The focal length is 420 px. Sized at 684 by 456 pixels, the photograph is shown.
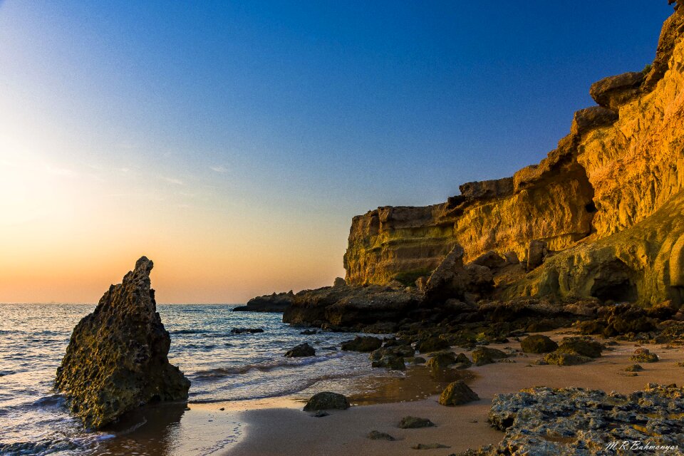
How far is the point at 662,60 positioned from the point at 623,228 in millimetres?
10855

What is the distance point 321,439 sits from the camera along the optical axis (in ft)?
16.4

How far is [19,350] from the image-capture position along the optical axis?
645 inches

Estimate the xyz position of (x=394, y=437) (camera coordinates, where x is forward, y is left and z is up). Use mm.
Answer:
(4824, -598, -2387)

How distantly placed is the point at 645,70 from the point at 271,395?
33.9 metres

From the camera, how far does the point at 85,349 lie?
7.89 m

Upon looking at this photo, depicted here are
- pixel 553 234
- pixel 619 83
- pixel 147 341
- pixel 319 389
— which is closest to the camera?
pixel 147 341

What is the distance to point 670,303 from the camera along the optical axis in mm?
17875

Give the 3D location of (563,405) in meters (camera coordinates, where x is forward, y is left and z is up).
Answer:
(4.24, -2.22, -1.78)

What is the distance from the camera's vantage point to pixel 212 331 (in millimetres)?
30953

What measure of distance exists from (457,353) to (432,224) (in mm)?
50816

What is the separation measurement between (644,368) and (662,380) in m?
1.45

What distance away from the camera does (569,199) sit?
3994 cm

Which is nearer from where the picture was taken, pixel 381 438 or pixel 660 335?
pixel 381 438

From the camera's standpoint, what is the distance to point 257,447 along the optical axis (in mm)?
4871

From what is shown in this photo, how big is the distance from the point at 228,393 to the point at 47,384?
413 centimetres

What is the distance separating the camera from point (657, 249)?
2084 centimetres

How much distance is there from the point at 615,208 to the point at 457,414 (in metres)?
31.1

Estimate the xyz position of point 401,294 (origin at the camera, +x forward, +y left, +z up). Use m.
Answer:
(30.25, -4.26, -4.77)

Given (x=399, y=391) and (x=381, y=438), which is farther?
(x=399, y=391)

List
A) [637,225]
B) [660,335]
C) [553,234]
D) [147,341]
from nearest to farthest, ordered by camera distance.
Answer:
[147,341], [660,335], [637,225], [553,234]

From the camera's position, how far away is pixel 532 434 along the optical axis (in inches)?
141

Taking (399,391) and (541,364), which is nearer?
(399,391)
